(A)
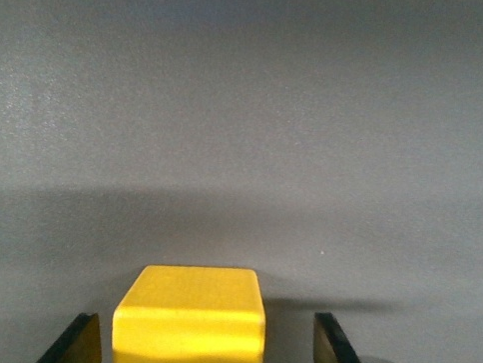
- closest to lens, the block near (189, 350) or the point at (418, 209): the block near (189, 350)
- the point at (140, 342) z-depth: 11.8 centimeters
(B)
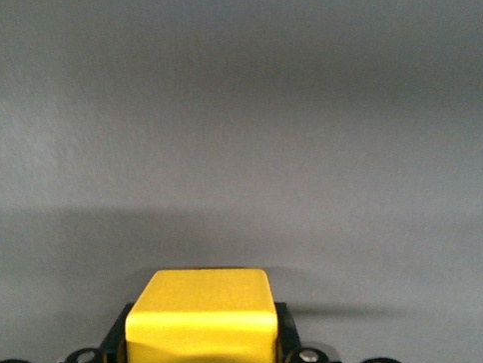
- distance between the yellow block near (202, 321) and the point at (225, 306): 1.0 centimeters
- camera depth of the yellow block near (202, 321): 12.4 centimeters
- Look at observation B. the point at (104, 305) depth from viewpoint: 18.9 centimeters
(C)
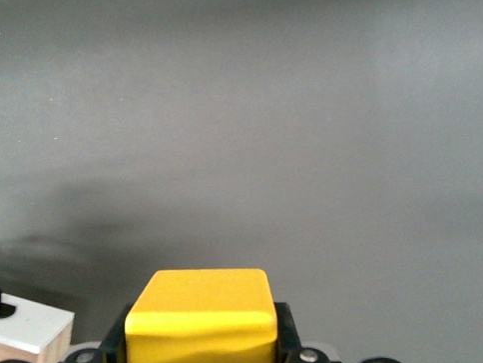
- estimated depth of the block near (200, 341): 12.3 centimeters
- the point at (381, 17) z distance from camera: 49.0 centimeters
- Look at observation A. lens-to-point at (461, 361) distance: 17.9 centimeters
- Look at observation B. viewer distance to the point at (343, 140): 19.2 centimeters
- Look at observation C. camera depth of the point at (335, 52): 50.4 centimeters
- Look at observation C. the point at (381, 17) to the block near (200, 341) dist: 48.5 centimeters
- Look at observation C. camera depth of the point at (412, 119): 51.5 centimeters
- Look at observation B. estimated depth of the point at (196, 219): 19.0 centimeters
